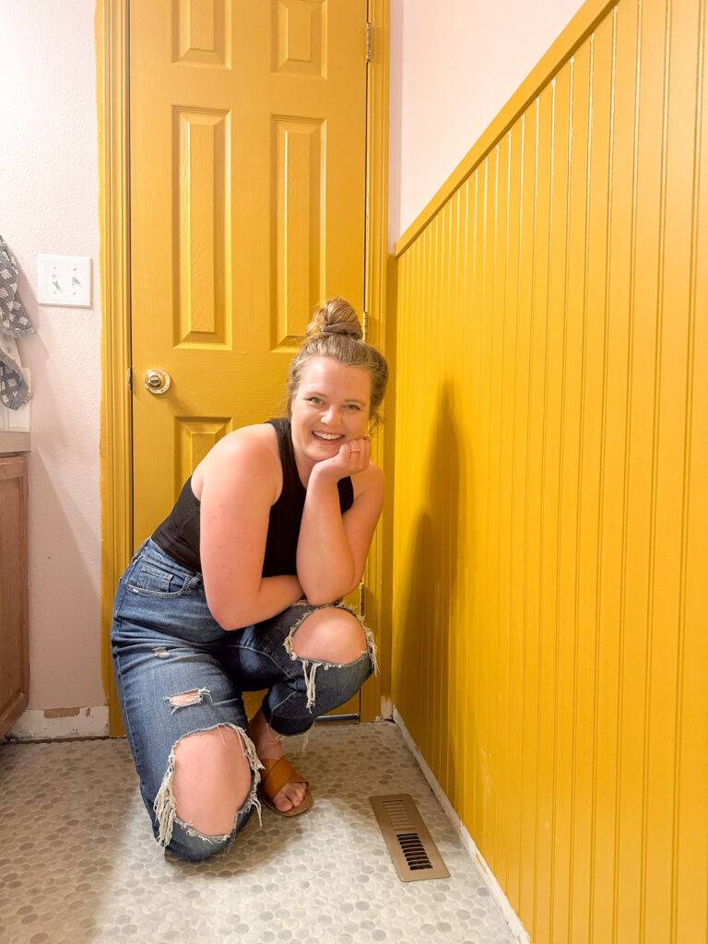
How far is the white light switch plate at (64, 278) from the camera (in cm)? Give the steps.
Edges: (37, 281), (92, 281)
True span ≈ 14.8 cm
Span in pixels = 92 − 37 = 55 px
Focal length ≈ 660 px
Depth = focal length × true span ÷ span in pixels = 660 × 14.8 ÷ 55 = 177.6 cm
